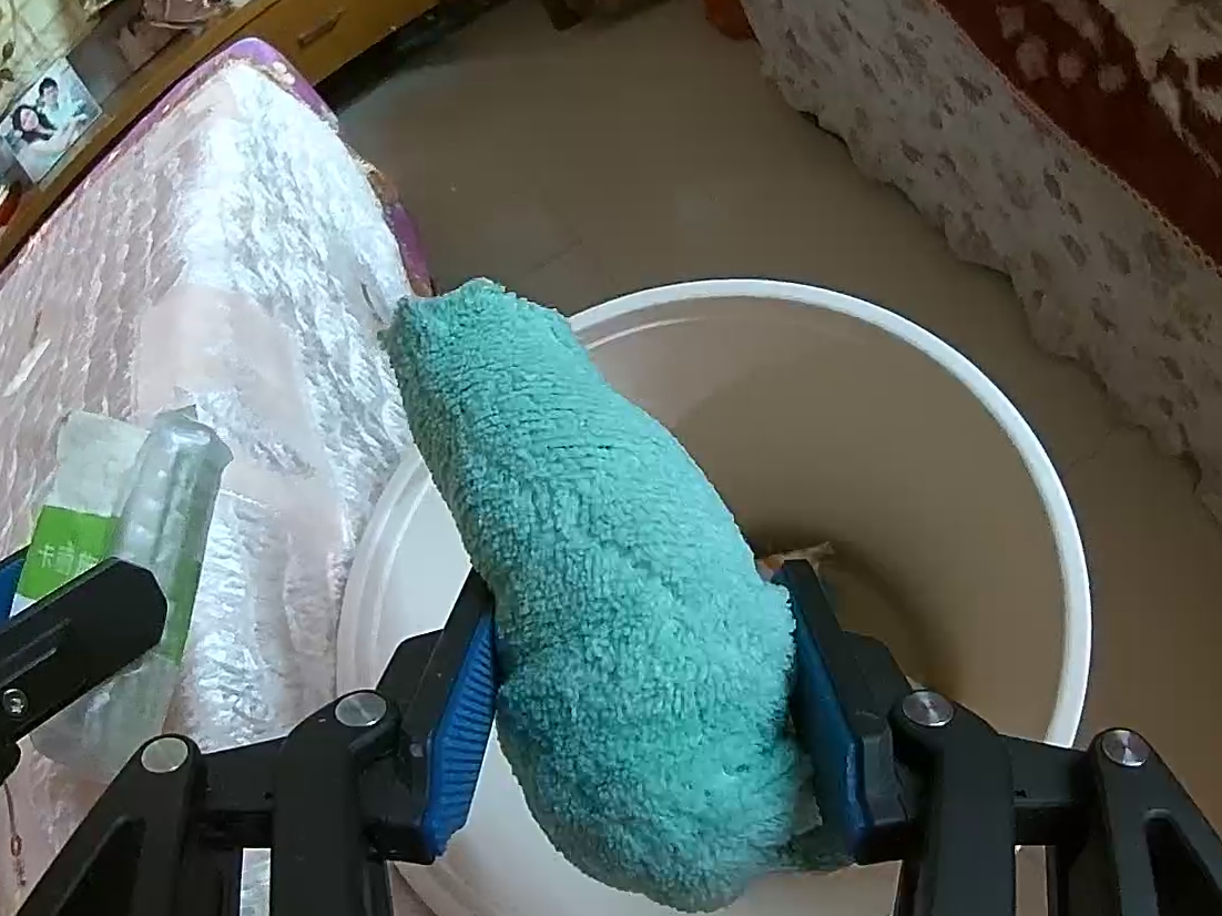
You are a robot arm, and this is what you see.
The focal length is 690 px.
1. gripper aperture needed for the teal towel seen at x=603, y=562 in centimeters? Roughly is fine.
4 cm
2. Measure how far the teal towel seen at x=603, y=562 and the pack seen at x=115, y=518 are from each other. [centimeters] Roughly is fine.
10 cm
